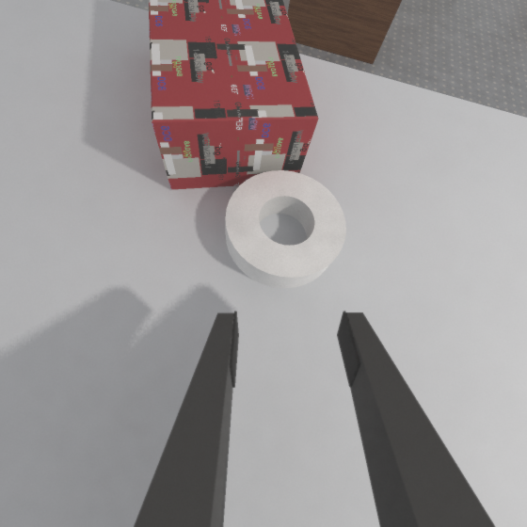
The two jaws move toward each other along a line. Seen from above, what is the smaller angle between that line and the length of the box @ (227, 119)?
81 degrees
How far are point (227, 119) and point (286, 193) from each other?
51 mm
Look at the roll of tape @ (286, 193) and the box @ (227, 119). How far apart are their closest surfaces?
4 mm
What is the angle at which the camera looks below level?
67 degrees
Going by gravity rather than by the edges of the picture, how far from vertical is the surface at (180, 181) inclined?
0 degrees
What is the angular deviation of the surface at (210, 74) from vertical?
90 degrees
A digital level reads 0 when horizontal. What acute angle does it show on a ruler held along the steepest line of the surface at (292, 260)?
0 degrees
